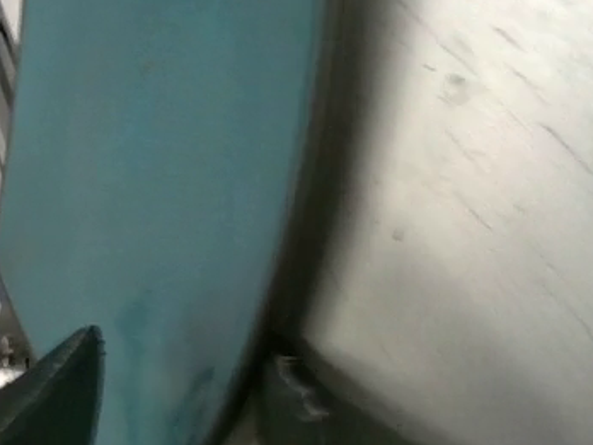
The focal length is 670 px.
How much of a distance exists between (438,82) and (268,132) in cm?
3.1

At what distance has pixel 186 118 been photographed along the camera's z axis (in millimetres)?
150

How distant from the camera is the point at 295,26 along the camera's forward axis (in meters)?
0.120

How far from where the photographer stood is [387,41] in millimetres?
127

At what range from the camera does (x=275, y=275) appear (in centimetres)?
12.3

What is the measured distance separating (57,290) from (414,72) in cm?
13.7

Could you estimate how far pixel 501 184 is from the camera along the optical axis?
0.352 feet

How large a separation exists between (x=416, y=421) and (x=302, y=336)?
0.111ft

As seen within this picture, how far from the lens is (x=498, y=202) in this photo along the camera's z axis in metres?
0.108

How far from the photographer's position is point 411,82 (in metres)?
0.122

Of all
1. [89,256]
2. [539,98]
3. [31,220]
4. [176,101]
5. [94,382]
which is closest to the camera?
[539,98]

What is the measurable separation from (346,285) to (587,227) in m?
0.049

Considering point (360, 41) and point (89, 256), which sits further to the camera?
point (89, 256)

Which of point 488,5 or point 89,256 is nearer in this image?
point 488,5

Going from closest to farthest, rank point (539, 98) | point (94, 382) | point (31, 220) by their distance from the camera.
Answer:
1. point (539, 98)
2. point (94, 382)
3. point (31, 220)

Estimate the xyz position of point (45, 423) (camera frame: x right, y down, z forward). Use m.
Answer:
(-0.035, 0.028, 0.089)

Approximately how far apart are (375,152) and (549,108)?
0.035 meters

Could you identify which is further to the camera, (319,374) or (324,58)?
(319,374)

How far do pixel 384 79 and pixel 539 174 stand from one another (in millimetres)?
37

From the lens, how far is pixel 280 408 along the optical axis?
10.3 centimetres

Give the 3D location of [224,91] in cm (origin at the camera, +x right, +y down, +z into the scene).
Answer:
(-1.5, -2.7, 13.9)

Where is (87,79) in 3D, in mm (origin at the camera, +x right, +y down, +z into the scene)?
(-61, -42, 193)

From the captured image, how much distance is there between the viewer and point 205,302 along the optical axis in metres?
0.139
